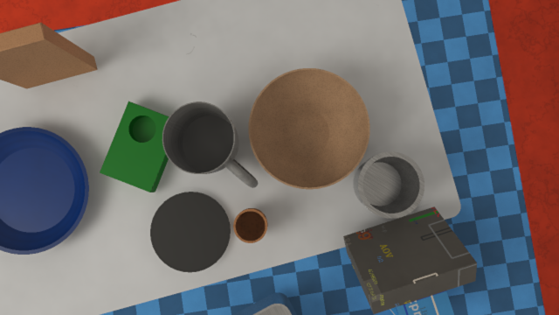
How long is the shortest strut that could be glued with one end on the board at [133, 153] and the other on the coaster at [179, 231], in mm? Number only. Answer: 16
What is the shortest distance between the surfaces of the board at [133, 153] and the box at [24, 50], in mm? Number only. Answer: 58
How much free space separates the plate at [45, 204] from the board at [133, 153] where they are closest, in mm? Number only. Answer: 13
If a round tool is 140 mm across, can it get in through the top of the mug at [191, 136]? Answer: no
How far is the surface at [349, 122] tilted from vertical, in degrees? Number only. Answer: 41
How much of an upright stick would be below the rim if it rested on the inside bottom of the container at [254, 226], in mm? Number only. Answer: 32
